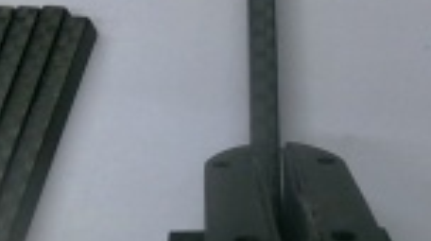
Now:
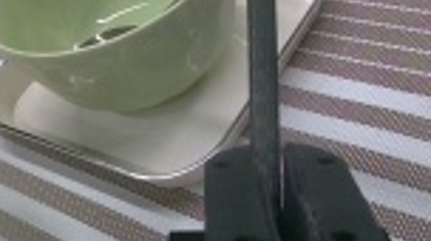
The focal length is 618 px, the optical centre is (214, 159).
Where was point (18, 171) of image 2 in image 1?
out of view
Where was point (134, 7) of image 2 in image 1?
out of view
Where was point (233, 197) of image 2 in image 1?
on the gripper
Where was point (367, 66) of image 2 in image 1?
out of view
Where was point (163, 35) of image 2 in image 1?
out of view
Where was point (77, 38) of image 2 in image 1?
out of view
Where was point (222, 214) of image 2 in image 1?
on the gripper
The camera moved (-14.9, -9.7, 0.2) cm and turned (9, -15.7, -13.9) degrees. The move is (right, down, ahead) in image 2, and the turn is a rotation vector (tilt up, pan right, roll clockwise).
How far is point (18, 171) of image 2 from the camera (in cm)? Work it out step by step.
In image 1: out of view, so can't triangulate
Depth by eye: about 30.9 cm
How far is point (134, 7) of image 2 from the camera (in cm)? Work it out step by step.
In image 1: out of view, so can't triangulate
Depth by eye: about 33.6 cm
